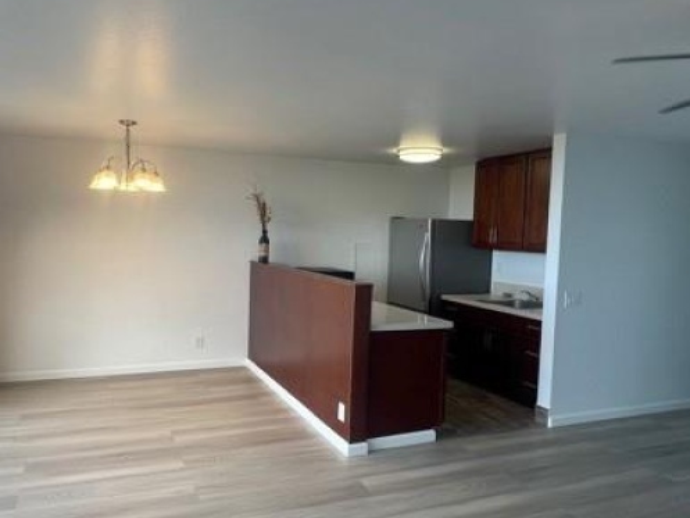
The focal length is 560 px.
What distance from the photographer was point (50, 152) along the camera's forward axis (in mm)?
5189

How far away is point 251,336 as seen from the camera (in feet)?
19.3

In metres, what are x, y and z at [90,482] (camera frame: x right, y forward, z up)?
(-1.50, 3.26, -1.32)

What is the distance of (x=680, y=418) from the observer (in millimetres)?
4871

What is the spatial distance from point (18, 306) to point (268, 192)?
104 inches

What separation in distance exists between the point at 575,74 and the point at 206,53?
1.80m

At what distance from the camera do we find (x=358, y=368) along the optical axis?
3847mm

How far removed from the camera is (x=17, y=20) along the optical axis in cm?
218

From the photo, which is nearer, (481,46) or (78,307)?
(481,46)

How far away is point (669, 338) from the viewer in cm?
501

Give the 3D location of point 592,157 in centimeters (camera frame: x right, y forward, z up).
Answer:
(196, 454, 81)

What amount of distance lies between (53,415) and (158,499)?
1.77 metres

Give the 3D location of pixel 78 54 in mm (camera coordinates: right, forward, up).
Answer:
(-1260, 2617, 962)

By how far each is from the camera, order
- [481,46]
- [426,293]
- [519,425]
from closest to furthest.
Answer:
[481,46], [519,425], [426,293]

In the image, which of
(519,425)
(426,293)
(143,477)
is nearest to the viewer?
(143,477)

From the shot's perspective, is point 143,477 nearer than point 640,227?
Yes

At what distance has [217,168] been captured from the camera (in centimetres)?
577

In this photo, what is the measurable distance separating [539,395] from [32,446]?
3.85 m

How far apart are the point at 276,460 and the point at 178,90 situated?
2.42 metres

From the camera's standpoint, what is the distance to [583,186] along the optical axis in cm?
454

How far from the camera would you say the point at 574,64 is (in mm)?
2667

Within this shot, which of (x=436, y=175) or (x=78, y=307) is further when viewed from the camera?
(x=436, y=175)

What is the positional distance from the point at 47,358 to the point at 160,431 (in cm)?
191
